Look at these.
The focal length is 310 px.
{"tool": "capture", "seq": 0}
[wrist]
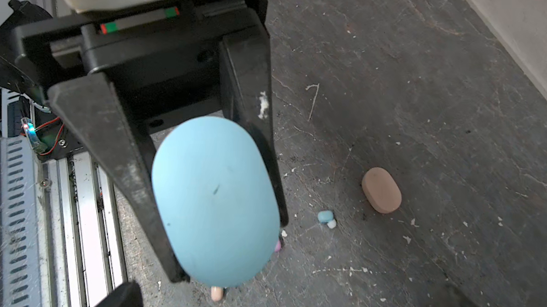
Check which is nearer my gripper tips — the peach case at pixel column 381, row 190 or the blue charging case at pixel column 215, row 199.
The blue charging case
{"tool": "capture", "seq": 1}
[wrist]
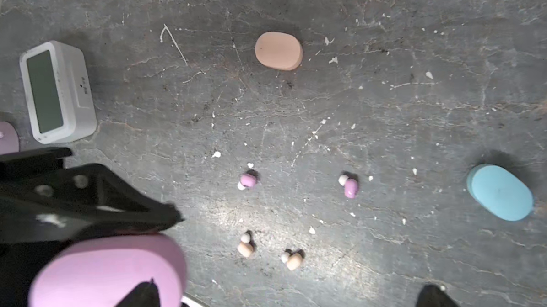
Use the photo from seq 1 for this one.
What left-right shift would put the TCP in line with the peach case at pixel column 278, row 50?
0.9 cm to the left
